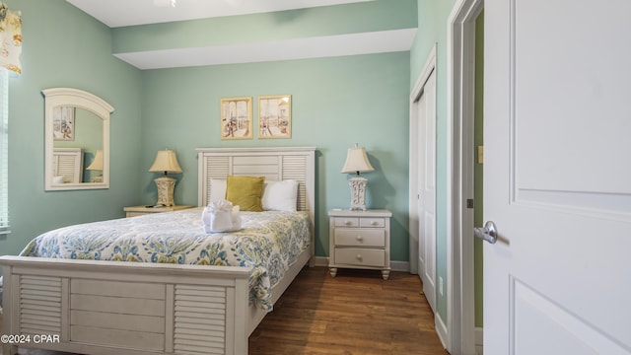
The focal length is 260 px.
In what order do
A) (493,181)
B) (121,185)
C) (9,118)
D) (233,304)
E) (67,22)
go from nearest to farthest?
(493,181) → (233,304) → (9,118) → (67,22) → (121,185)

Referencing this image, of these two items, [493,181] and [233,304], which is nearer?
[493,181]

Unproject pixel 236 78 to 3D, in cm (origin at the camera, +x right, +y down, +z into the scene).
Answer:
(-106, -132, 349)

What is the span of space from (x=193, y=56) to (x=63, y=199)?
2.15 m

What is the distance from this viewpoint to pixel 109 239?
1.62 metres

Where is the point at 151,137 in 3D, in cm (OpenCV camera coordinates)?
(-232, -56, 370)

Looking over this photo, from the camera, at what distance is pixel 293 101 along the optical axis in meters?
3.35

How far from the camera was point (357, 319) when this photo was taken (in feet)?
6.54

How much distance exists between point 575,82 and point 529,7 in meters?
0.28

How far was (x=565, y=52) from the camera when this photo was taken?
1.79 feet

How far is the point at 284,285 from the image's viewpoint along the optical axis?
2.10 metres

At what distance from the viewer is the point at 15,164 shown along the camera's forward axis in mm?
2314

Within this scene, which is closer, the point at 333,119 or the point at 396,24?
the point at 396,24

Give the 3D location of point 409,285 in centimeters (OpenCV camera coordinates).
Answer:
(95, 109, 265)

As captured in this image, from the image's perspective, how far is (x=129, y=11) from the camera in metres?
2.95

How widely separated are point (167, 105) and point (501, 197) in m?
4.05

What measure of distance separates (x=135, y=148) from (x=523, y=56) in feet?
13.9

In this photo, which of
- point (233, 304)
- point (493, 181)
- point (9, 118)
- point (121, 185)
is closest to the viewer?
point (493, 181)

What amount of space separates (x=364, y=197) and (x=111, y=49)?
3603mm

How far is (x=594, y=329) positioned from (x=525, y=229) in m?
0.24

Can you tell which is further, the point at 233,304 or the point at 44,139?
the point at 44,139

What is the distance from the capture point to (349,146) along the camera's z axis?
3238 millimetres

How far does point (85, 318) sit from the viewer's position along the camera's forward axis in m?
1.50
